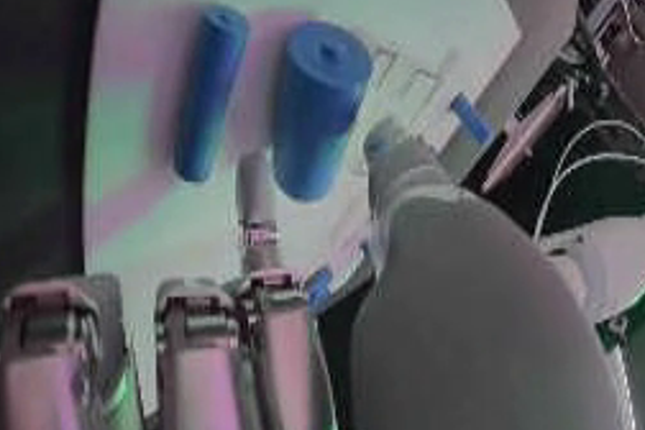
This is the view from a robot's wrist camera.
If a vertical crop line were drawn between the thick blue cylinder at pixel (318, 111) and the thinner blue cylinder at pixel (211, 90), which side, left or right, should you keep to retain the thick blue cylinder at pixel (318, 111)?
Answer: right
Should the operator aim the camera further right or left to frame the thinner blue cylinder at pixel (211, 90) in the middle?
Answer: left
